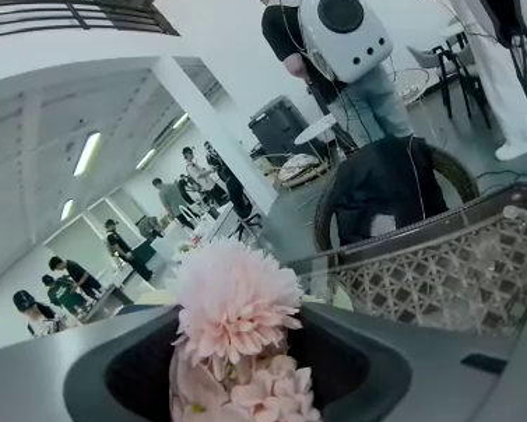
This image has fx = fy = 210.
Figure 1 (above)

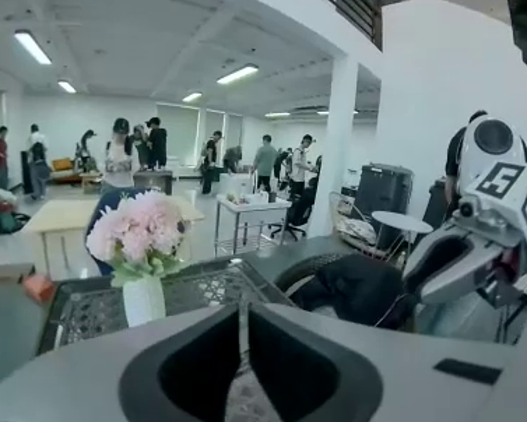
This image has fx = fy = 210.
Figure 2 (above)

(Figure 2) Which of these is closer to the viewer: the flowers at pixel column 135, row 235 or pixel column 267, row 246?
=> The flowers at pixel column 135, row 235 is nearer the lens.
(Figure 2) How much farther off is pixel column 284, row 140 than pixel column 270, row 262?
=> Pixel column 284, row 140 sits 2.83m further back.
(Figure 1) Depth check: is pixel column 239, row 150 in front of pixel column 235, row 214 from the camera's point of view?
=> no
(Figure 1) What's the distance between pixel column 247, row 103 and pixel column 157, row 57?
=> That's roughly 1.41m.
